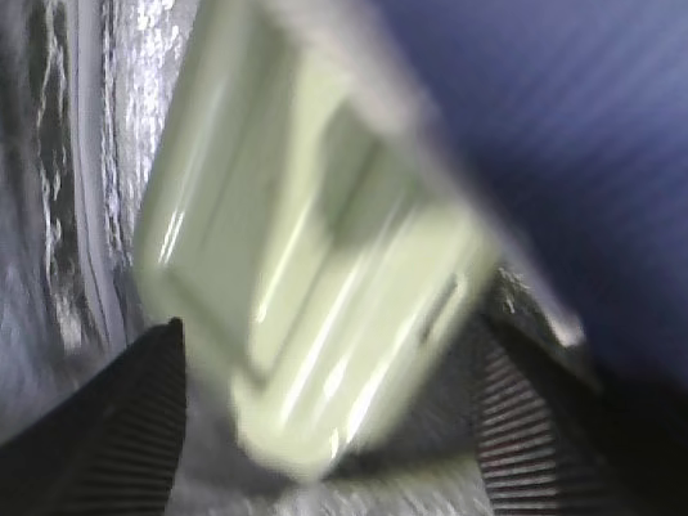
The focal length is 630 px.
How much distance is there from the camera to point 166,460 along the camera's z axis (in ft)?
0.353

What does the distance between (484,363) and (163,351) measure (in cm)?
5.5

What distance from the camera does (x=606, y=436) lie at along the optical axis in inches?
3.19

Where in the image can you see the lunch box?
(302, 292)

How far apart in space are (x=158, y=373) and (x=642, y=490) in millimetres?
69

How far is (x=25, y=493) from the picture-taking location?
0.220ft

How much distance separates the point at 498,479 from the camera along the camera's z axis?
0.108 meters

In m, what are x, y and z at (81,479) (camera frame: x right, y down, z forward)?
(-0.030, 0.025, 0.073)

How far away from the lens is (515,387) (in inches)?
3.86

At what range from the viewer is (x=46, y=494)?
0.067m

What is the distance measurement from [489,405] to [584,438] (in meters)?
0.030

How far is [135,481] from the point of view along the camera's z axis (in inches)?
3.66

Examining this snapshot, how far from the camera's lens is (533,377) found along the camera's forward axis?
0.311 feet

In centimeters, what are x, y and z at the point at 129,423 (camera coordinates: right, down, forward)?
(-3.0, 2.3, 9.0)
